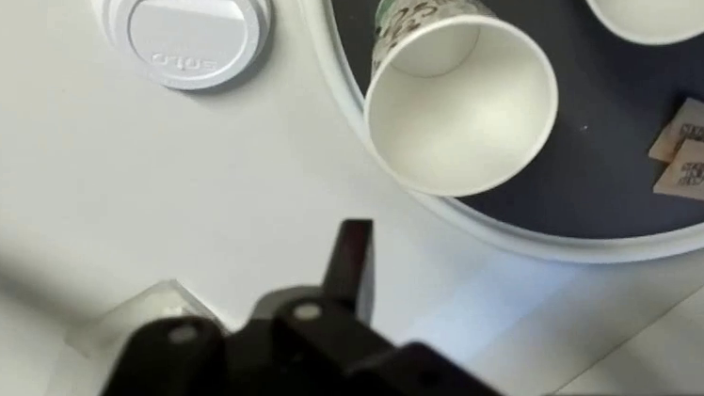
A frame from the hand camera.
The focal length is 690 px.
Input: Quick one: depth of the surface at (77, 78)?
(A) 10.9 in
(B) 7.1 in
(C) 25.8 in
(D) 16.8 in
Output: (D)
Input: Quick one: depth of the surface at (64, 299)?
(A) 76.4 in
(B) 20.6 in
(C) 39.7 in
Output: (B)
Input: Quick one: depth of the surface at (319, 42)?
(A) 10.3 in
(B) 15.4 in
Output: (B)
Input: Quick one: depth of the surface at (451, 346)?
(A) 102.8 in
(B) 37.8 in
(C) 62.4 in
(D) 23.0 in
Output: (D)
